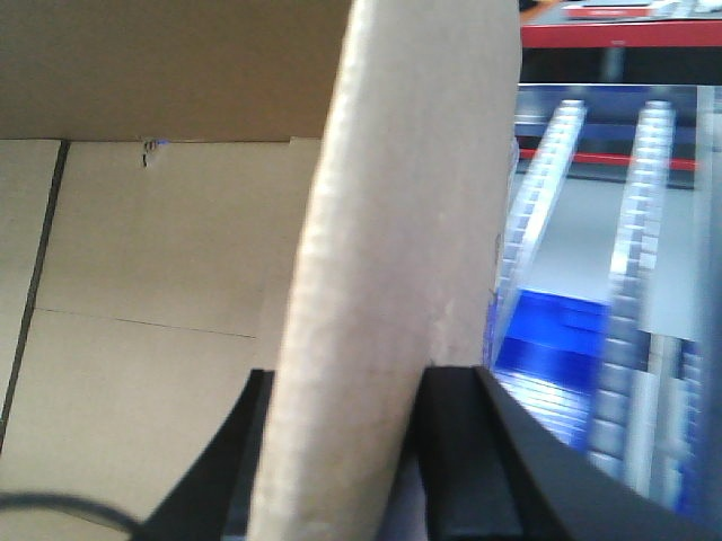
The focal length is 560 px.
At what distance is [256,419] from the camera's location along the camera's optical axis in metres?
0.093

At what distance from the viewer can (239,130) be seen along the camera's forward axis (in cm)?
34.9

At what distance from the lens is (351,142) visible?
76mm

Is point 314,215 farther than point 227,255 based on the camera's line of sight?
No

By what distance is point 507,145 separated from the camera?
0.222 m

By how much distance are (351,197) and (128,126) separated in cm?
34.5

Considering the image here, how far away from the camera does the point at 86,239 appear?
41.1cm

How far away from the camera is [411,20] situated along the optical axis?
9.0 centimetres

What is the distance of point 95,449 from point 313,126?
25.4 cm

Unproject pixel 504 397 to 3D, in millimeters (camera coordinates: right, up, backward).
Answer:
(25, -25, -97)

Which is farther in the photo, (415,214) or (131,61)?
(131,61)

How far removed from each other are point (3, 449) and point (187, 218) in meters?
0.204

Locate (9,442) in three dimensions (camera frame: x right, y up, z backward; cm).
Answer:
(-24.6, -13.4, -39.3)

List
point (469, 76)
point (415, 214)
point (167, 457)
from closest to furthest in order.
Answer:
point (415, 214)
point (469, 76)
point (167, 457)

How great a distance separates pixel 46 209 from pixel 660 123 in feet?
2.629

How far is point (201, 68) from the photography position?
28.4cm

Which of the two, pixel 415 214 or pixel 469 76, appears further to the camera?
pixel 469 76

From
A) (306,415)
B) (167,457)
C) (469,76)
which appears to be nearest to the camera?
(306,415)

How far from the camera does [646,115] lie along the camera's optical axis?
844mm

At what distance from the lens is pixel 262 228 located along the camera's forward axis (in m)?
0.365

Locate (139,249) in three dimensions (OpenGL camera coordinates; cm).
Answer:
(-15.5, 0.1, -39.2)

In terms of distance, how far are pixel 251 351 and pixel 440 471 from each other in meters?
0.282

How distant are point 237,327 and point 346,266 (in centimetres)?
29.7
